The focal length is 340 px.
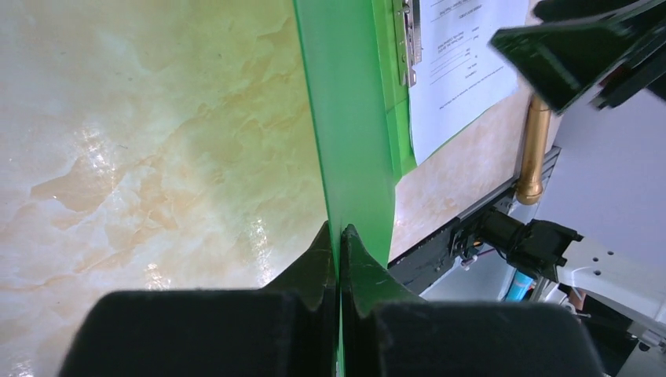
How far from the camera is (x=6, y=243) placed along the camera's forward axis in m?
0.17

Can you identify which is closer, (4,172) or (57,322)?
(4,172)

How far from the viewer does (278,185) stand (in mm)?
278

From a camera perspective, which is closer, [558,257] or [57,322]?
[57,322]

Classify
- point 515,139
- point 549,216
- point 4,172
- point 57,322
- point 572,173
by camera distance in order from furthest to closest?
point 549,216
point 572,173
point 515,139
point 57,322
point 4,172

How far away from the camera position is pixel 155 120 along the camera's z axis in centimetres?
19.7

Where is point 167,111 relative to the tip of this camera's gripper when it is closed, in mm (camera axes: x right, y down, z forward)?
(-101, -65, 50)

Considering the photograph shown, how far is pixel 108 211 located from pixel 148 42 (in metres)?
0.10

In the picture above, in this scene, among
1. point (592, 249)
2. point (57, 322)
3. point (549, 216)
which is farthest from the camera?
point (549, 216)

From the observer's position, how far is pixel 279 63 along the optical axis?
0.23 m

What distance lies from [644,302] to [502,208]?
0.26 metres

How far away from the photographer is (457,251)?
0.59 m

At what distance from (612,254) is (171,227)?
0.56 meters

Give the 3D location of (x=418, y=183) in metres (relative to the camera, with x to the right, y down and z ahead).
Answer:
(0.100, -0.006, 0.425)

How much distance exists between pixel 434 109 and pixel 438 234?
0.22 m

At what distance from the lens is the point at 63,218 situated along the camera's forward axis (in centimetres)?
18.7

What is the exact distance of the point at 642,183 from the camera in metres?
0.66

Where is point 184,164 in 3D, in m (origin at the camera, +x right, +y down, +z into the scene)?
(-0.100, -0.016, 0.219)

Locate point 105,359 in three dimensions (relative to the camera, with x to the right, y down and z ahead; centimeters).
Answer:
(-2.1, 1.5, 3.0)

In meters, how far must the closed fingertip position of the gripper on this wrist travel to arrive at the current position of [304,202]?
0.16

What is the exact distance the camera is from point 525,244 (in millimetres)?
534

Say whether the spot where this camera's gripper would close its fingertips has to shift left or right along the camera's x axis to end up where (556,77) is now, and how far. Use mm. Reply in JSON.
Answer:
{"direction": "right", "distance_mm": 158}

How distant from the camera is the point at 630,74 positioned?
22.5 cm

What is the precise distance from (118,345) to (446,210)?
0.52 metres

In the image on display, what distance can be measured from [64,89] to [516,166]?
0.66 metres

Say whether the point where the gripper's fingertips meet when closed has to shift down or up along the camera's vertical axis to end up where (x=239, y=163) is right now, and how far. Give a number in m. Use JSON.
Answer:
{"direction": "up", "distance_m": 0.037}

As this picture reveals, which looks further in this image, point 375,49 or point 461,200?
point 461,200
